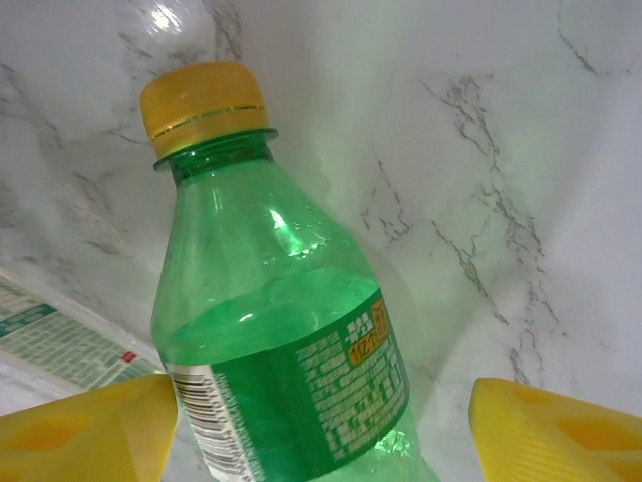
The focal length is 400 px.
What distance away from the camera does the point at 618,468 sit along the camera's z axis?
5.6 cm

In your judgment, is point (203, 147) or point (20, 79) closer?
point (203, 147)

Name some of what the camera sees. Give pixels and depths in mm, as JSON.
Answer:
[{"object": "green plastic bottle", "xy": [281, 331], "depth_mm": 83}, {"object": "yellow cap", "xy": [201, 105], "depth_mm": 93}]

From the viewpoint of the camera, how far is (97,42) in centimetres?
12.7

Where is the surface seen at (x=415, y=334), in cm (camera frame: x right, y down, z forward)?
(3.4, 3.3, 14.2)

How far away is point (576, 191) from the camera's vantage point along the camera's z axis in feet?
0.435

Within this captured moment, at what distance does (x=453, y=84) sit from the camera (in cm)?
12.7

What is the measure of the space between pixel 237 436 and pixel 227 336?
0.022m

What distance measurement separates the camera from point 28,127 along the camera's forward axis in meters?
0.132

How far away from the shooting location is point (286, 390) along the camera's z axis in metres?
0.082

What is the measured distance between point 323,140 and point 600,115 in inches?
3.59

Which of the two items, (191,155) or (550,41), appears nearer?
(191,155)

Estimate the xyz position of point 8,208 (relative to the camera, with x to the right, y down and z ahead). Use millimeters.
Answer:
(-109, -13, 137)

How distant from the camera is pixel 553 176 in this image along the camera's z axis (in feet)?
0.433

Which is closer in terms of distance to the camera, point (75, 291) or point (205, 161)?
point (205, 161)

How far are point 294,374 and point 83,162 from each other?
0.106m

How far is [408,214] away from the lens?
0.442 feet

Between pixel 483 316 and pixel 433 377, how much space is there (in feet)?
0.094
